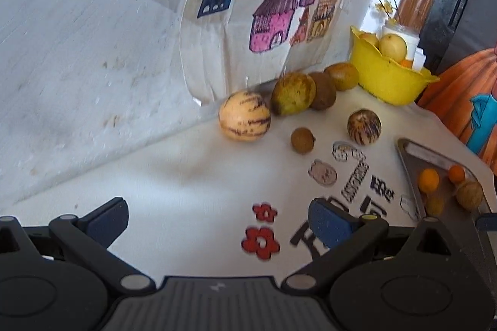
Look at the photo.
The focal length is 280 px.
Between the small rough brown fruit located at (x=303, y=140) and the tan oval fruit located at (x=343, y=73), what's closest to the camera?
the small rough brown fruit
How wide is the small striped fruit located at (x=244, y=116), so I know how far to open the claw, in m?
0.052 metres, roughly.
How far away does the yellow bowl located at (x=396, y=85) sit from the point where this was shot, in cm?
45.9 centimetres from the camera.
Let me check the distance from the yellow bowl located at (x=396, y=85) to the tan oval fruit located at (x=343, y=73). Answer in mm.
roughly 119 millimetres
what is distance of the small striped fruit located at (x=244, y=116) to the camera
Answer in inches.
It's about 10.8 inches away.
